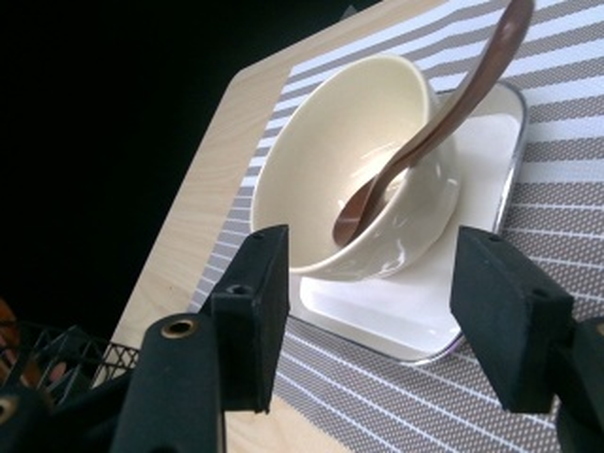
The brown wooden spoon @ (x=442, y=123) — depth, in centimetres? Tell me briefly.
Somewhere near 12.2 centimetres.

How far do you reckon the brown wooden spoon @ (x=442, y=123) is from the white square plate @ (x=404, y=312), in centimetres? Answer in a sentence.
It comes to 12.1 centimetres.

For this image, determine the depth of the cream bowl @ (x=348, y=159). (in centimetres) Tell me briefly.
Around 25.9 centimetres.

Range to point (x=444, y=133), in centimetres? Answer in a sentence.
That's 12.7 centimetres.

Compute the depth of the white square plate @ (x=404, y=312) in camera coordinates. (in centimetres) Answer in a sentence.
I'd say 21.5 centimetres.

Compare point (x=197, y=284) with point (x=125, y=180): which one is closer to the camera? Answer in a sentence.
The nearer one is point (x=197, y=284).

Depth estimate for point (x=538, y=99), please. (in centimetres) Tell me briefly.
Looks like 20.6 centimetres.

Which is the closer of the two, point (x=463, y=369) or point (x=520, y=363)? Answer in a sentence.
Point (x=520, y=363) is the nearer one.

